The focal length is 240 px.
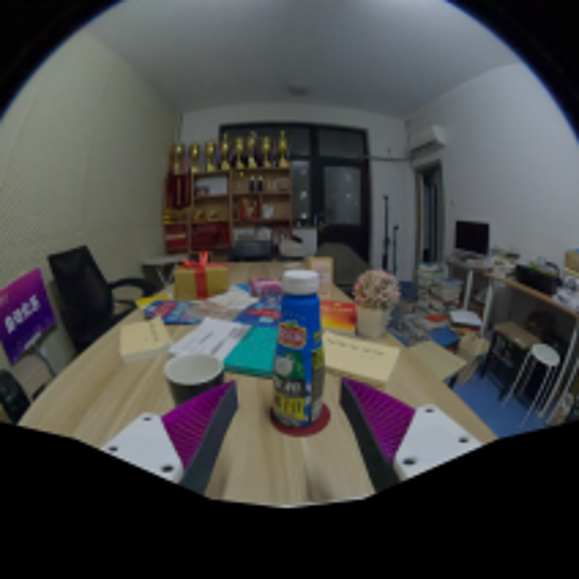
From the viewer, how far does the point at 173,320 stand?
2.112ft

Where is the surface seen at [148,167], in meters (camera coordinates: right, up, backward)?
(-1.798, 1.562, -2.358)

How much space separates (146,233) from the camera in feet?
8.429

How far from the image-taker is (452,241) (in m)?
2.602

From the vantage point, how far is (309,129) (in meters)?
3.192

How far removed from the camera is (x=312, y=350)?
271mm

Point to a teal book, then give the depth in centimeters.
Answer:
(252, 348), 50.2 centimeters

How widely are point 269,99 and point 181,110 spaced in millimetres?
1433

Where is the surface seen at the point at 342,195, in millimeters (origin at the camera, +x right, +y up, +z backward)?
(847, 1500, -3530)

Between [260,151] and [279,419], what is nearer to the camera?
[279,419]

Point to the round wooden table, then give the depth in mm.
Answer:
[269,473], 219 mm

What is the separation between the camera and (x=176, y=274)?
0.804 meters

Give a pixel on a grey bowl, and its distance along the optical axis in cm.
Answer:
(195, 375), 30.4 cm

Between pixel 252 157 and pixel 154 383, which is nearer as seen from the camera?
pixel 154 383

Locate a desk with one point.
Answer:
(514, 282)

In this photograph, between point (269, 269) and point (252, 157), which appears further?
point (252, 157)

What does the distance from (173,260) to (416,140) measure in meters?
3.832

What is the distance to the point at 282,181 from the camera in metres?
3.185

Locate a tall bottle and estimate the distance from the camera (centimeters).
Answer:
[299, 348], 26.8 centimeters

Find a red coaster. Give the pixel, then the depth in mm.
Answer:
(301, 430), 291 mm

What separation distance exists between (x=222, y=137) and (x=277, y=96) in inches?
42.51

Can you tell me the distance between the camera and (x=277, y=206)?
3270mm

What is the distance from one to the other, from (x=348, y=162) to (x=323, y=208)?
2.993ft
